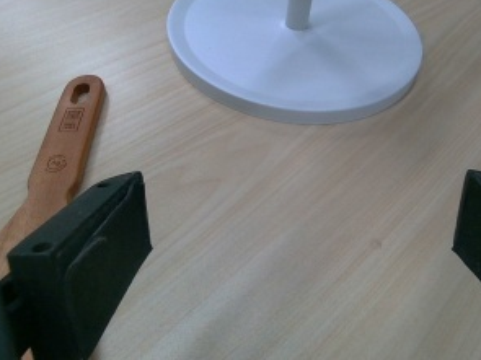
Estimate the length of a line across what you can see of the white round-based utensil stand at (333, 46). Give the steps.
Real size: about 19.8 cm
Opposite edges: (172, 46), (421, 46)
Apparent size = 421 - 172 = 249 px
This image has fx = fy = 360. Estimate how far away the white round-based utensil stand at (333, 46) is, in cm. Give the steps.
Depth = focal length * real size / apparent size = 360 * 19.8 / 249 = 28.6 cm
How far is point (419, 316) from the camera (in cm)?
16.7
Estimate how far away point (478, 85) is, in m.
0.282
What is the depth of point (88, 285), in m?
0.067
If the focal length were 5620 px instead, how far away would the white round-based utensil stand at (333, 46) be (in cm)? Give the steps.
Depth = focal length * real size / apparent size = 5620 * 19.8 / 249 = 446.9 cm
